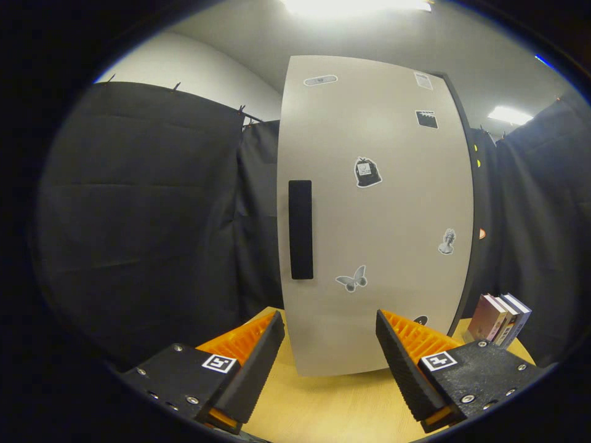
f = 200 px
Which is closest to the camera between the surface at <431, 360> and the surface at <194, 277>?
Answer:
surface at <431, 360>
The surface at <192, 335> or the surface at <248, 169>: which one is nearer the camera?
Answer:
surface at <192, 335>
i need the depth for the surface at <274, 196>
In centimeters, please.
Answer:
105.3
Find the distance between the surface at <171, 280> and the camera. In centimeters, please.
Answer:
76.0
Are the camera and the surface at <186, 226> separated by more than 50 centimetres?
Answer:
Yes.
Can you measure the surface at <248, 169> to the surface at <192, 335>, in centimeters?
Answer:
106.3
